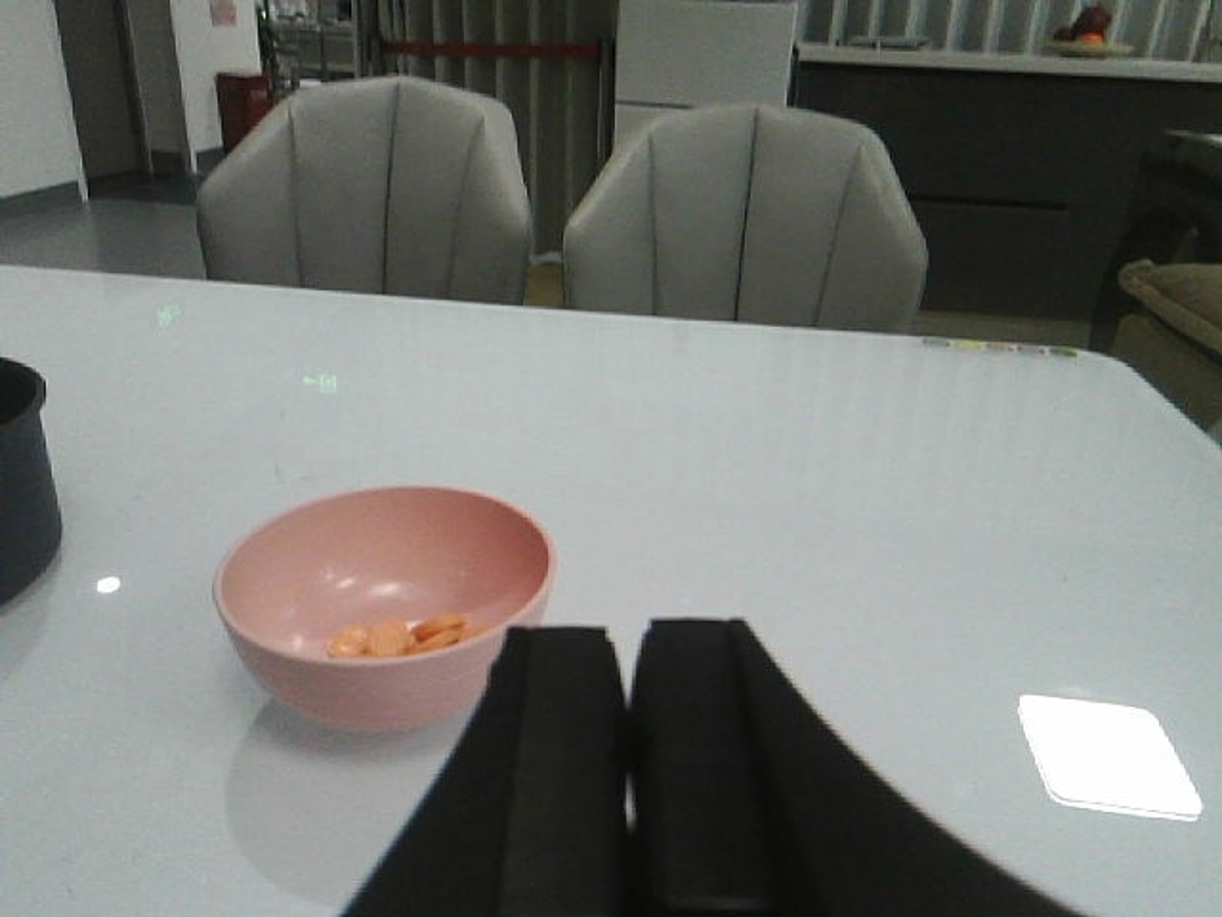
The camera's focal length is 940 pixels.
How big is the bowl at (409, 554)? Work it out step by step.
Physical span ≈ 12.0 cm
Edges: (218, 609), (543, 609)
Apparent span = 543 - 218 = 325 px
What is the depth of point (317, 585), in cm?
42.1
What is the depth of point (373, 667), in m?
0.33
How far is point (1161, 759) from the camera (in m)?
0.39
